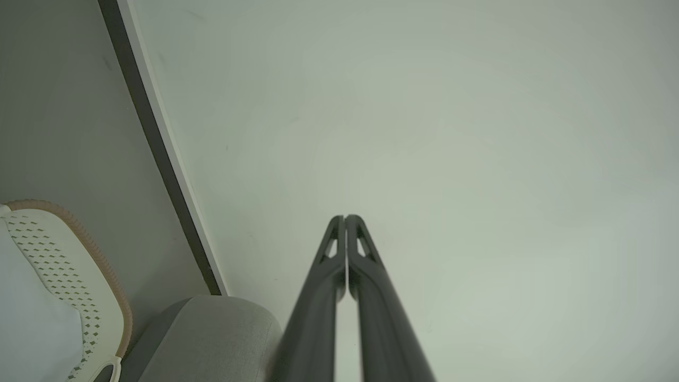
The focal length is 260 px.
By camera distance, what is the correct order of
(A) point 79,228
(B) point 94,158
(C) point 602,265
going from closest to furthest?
(A) point 79,228
(B) point 94,158
(C) point 602,265

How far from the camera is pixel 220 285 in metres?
0.922

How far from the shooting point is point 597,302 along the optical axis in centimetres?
88.5

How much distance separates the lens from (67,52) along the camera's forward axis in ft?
1.421

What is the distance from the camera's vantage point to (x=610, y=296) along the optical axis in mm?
862

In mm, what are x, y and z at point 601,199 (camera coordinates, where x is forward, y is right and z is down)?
(664, 701, -9)

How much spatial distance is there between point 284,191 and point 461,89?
496mm

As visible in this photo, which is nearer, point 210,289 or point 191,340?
point 191,340

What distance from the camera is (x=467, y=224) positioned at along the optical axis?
0.746 metres

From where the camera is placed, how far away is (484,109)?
0.575 m

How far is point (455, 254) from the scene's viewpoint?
81.1 centimetres

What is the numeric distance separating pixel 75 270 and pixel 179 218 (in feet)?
1.352

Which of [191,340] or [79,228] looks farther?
[191,340]

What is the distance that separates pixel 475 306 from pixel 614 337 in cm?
68.1

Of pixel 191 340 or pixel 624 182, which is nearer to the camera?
pixel 191 340

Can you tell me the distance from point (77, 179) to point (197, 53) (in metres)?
0.342

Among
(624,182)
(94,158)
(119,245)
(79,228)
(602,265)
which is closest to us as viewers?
(79,228)

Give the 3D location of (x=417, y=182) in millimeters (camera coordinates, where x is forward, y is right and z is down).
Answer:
(684, 205, -52)

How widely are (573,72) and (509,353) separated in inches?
45.04

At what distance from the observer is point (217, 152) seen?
2.157ft

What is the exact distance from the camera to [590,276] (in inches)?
32.28

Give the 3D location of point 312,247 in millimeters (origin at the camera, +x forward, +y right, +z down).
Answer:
(820, -88, 143)

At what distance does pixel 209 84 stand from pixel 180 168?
0.241 meters
